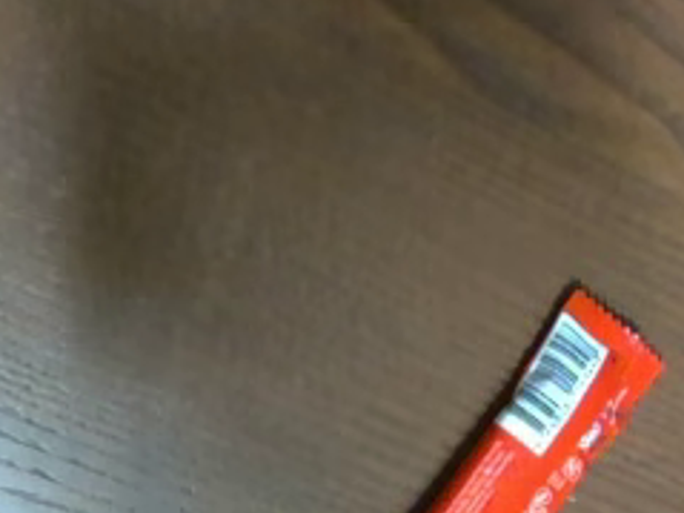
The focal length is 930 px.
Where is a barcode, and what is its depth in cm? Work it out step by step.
Pixel: (565, 371)
Edge pixels: (521, 441), (586, 333)
Apparent size = √((586 − 521)² + (441 − 333)²) = 126 px
Physical size ≈ 3.2 cm
Depth = focal length × physical size ÷ apparent size = 930 × 3.2 ÷ 126 = 23.6 cm
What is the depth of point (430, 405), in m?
0.233
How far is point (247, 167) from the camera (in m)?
0.220
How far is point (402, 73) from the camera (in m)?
0.223
